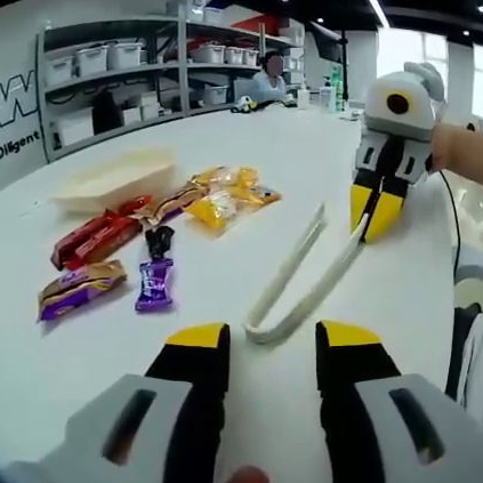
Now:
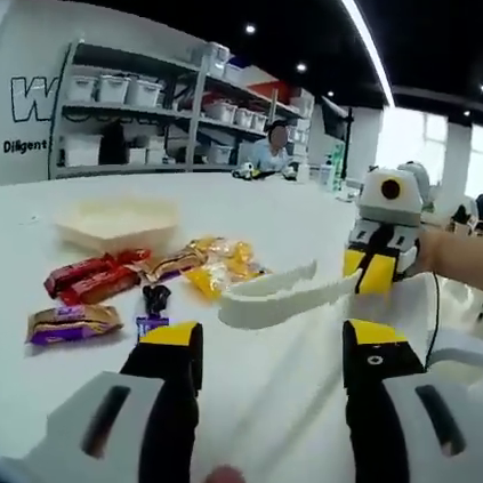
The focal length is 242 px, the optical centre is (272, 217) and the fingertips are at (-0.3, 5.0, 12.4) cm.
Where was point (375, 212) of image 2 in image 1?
[382, 124]
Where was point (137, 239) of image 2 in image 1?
[136, 187]
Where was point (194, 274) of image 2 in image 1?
[197, 207]
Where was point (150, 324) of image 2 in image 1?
[153, 269]
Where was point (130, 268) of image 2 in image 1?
[132, 217]
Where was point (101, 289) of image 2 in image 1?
[103, 245]
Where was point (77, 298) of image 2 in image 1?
[80, 261]
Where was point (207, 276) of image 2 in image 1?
[210, 207]
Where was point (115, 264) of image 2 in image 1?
[116, 217]
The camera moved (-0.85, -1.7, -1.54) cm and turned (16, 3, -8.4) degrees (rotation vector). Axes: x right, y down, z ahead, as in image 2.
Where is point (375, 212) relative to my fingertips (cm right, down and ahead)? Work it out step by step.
In image 1: (382, 124)
Lens distortion: too large to triangulate
Depth ≈ 26.8 cm
Right of the camera ≈ 12.2 cm
Down from the camera ≈ -0.6 cm
Offset = (right, down, depth) - fingertips = (12.2, -0.6, 26.8) - (-0.3, 5.0, 12.4) = (12.5, -5.6, 14.4) cm
Between the fingers? no
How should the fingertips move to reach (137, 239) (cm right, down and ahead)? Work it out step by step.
In image 1: (136, 187)
Lens distortion: large, but it has little effect on this depth
Corrected for the turn = (136, 187) rotated by (-16, -3, 8.4) degrees = (121, 234)
Shift in x = 121 - 137 = -16 px
Pixels from centre = 121 - 272 = -151 px
Depth = (focal length × move right - pixels from centre × move ahead) / shift = (242 × (-0.85) - (-151) × (-1.54)) / (-16) = (-205.7 - 232.54) / (-16) = -438.24 / (-16) = 27.4 cm
Right of the camera ≈ -17.3 cm
Down from the camera ≈ 2.8 cm
Offset = (right, down, depth) - fingertips = (-17.3, 2.8, 27.4) - (-0.3, 5.0, 12.4) = (-17.0, -2.2, 15.0) cm
Between the fingers? no
